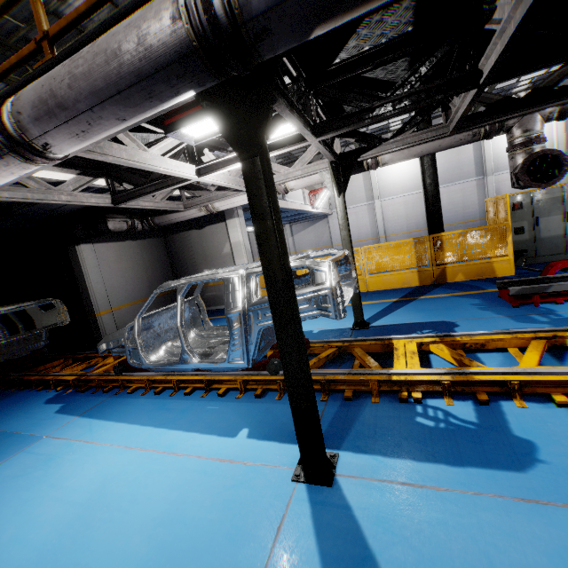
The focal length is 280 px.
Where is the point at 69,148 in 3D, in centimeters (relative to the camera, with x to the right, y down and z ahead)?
(-182, -115, 241)

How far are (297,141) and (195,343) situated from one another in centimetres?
443

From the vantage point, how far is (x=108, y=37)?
1792mm

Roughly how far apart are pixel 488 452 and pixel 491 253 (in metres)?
7.35

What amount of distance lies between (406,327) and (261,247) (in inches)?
175

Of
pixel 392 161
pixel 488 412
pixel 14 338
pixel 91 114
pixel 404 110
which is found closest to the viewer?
pixel 91 114

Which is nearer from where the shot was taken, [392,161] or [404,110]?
[404,110]

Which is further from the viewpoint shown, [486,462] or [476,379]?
[476,379]

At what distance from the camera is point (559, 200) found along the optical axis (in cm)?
830

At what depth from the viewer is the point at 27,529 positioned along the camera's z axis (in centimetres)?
260

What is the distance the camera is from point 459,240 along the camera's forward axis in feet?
27.2

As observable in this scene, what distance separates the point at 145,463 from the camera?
3.17 meters

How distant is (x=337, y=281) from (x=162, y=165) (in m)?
2.92

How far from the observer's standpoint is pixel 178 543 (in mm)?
2191

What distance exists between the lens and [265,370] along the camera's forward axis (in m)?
4.36

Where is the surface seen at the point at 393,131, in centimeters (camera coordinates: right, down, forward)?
(867, -1203, 2245)

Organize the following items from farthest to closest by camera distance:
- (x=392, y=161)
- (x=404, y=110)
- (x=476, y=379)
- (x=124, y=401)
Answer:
1. (x=392, y=161)
2. (x=124, y=401)
3. (x=404, y=110)
4. (x=476, y=379)

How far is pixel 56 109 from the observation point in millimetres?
2078

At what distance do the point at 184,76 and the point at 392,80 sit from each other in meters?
3.86

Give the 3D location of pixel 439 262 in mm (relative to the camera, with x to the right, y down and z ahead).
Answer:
(4709, -657, 8586)

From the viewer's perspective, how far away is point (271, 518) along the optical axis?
225 cm

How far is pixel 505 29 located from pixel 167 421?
18.5 feet
